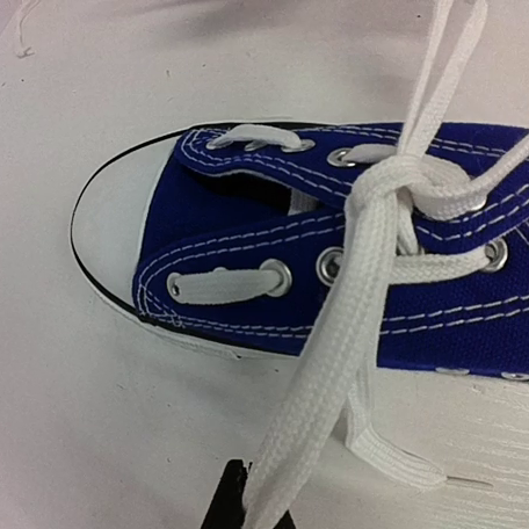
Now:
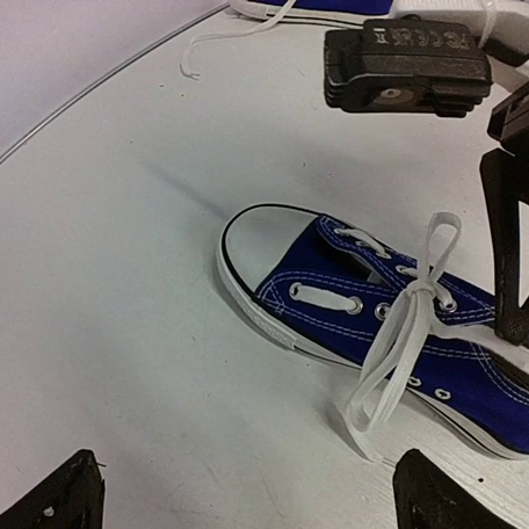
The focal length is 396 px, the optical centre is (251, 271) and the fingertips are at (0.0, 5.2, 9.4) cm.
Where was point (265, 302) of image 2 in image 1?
[154, 318]
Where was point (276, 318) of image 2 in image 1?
[185, 333]
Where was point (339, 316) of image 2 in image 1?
[261, 306]
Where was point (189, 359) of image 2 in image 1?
[126, 418]
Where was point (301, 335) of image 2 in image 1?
[231, 346]
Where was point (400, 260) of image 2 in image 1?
[336, 140]
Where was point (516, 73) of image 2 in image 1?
out of view
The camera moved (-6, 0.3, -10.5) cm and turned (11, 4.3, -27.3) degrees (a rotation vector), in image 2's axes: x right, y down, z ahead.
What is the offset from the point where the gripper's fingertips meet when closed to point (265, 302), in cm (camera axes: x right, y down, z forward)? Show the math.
Same point in image 1: (154, 318)
Lens distortion: small
With the camera's turn undone = (154, 318) rotated by (-11, -4.3, 27.3) degrees = (90, 336)
Shift in x = 90 - 265 = -175 px
Pixels from centre = 90 - 251 = -161 px
Depth = (focal length * move right - pixels from centre * move ahead) / shift = (396 * (-6) - (-161) * (-10.5)) / (-175) = (-2376 - 1690.5) / (-175) = -4066.5 / (-175) = 23.2 cm
Right of the camera = (x - centre x) * depth / focal length = (265 - 251) * 23.2 / 396 = 0.8 cm
Down from the camera = (y - centre y) * depth / focal length = (302 - 271) * 23.2 / 396 = 1.8 cm
Offset = (right, down, depth) - fingertips = (0.8, 1.8, 23.2) - (0.0, 5.2, 9.4) = (0.8, -3.4, 13.8) cm
If I closed now, would that point be between the fingertips? no
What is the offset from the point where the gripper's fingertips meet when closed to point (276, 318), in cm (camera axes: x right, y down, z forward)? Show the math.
Same point in image 1: (185, 333)
Lens distortion: small
With the camera's turn undone = (185, 333) rotated by (-11, -4.3, 27.3) degrees = (111, 366)
Shift in x = 111 - 276 = -165 px
Pixels from centre = 111 - 251 = -140 px
Depth = (focal length * move right - pixels from centre * move ahead) / shift = (396 * (-6) - (-140) * (-10.5)) / (-165) = (-2376 - 1470) / (-165) = -3846 / (-165) = 23.3 cm
Right of the camera = (x - centre x) * depth / focal length = (276 - 251) * 23.3 / 396 = 1.5 cm
Down from the camera = (y - centre y) * depth / focal length = (318 - 271) * 23.3 / 396 = 2.8 cm
Offset = (right, down, depth) - fingertips = (1.5, 2.8, 23.3) - (0.0, 5.2, 9.4) = (1.5, -2.4, 13.9) cm
If I closed now, would that point be between the fingertips? no
